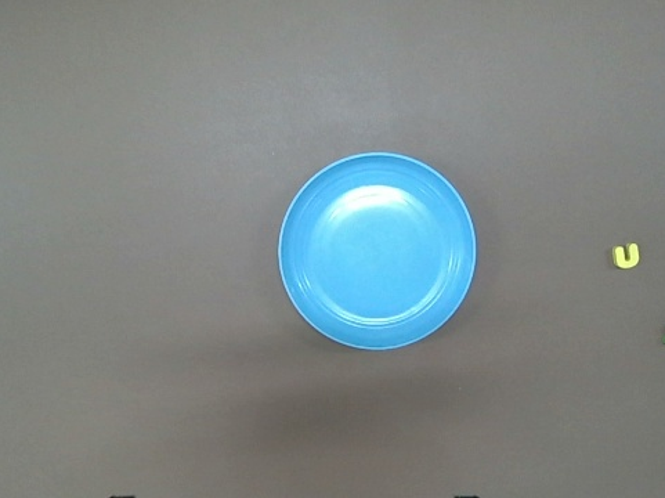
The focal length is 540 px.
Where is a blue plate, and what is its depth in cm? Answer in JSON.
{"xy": [378, 249], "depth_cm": 55.4}
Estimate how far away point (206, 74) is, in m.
0.534
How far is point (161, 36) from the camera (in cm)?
52.8
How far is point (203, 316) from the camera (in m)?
0.576
